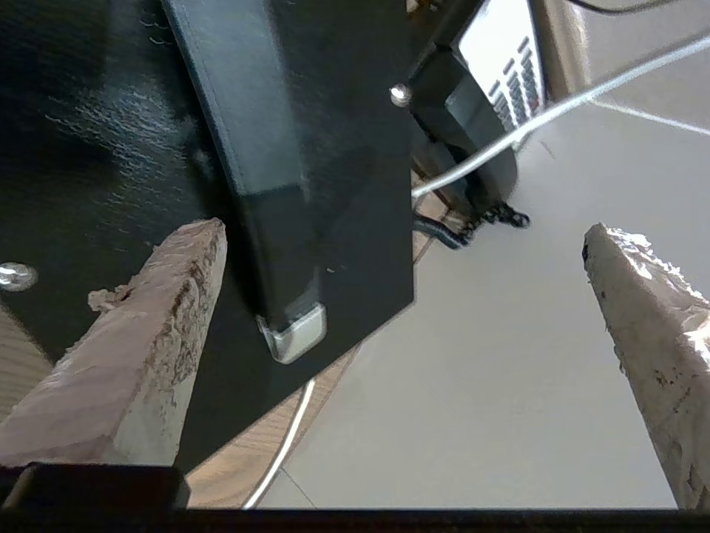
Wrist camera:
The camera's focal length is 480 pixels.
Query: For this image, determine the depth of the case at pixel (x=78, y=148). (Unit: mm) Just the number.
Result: 135
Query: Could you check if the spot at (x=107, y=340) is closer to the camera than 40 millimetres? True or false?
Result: False.
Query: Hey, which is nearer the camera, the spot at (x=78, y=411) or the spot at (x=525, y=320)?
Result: spot at (x=78, y=411)
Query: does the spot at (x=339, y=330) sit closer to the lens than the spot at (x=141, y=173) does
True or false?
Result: False.
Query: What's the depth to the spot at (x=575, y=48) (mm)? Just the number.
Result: 439
